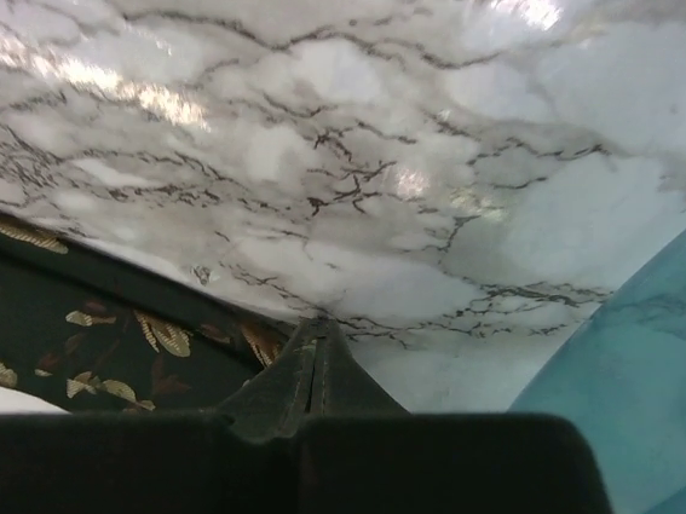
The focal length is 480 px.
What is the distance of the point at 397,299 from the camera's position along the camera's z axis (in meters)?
0.153

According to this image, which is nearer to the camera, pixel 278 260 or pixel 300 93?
pixel 300 93

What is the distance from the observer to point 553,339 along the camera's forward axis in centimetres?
16.4

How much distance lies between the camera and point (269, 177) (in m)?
0.128

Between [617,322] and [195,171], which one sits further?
[617,322]

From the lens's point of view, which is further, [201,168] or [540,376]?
[540,376]

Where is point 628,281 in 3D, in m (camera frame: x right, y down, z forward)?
(0.091, 0.008, 0.150)

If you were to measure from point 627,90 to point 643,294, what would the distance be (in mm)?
70

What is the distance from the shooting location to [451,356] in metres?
0.168

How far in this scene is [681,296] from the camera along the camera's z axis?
154 mm

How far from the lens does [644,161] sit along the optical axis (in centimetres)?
12.8

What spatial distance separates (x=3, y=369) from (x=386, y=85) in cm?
16.0

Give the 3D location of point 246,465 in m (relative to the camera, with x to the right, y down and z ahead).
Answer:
(-0.009, 0.020, 0.045)

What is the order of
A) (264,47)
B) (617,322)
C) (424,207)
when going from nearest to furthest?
(264,47) < (424,207) < (617,322)

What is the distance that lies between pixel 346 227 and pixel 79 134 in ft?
0.243

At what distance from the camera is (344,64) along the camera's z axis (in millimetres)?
112

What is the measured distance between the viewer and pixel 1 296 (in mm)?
146

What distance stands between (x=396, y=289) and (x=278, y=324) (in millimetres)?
41

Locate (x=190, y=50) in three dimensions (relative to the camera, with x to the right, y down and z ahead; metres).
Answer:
(-0.035, -0.048, 0.110)

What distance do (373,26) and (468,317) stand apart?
95mm

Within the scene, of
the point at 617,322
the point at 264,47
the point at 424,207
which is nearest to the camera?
the point at 264,47

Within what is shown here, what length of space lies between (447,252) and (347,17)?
70mm

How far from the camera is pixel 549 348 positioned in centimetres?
16.7
